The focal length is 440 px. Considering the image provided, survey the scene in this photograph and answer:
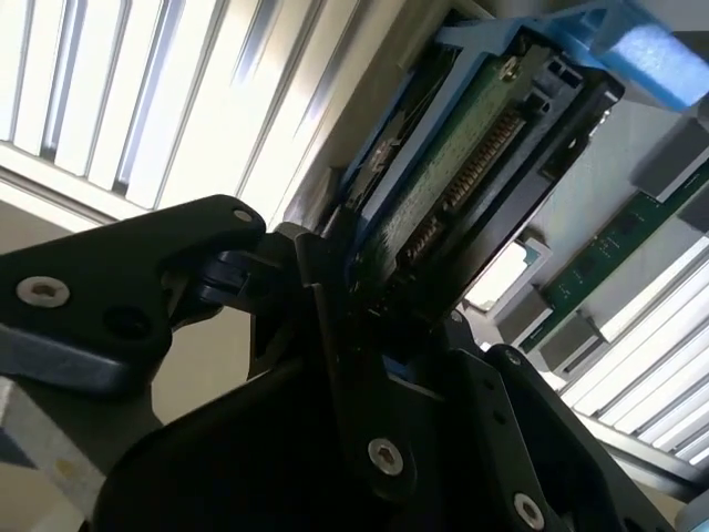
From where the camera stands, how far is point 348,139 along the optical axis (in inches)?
8.96

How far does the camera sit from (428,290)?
0.113 m

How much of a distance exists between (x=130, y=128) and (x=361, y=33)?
13.4 centimetres

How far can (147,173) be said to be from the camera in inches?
9.83

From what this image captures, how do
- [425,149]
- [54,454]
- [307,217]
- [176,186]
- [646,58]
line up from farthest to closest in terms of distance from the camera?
[176,186]
[307,217]
[425,149]
[646,58]
[54,454]

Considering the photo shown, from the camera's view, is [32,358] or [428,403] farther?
[428,403]

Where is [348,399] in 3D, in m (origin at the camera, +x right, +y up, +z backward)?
(-0.001, -0.022, -0.072)

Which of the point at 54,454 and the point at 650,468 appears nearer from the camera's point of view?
the point at 54,454

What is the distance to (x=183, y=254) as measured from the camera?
3.56 inches

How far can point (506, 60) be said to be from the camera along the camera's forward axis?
0.109 meters

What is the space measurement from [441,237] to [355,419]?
0.055 metres

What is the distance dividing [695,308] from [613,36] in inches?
10.16

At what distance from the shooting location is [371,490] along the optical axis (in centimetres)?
6.0

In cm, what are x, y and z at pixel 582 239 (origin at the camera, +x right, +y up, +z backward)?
(13.0, 1.3, -24.6)

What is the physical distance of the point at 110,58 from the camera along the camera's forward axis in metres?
0.219

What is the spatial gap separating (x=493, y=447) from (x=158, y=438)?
5.5 cm

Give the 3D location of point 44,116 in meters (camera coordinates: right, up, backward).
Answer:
(-0.168, 0.080, -0.237)

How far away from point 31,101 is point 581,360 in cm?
34.3

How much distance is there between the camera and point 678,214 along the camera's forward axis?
22.4 centimetres

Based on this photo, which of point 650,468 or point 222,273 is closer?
point 222,273

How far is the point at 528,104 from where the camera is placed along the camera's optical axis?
98mm

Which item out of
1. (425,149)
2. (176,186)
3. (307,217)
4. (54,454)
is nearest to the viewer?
(54,454)

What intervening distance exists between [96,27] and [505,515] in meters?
0.259
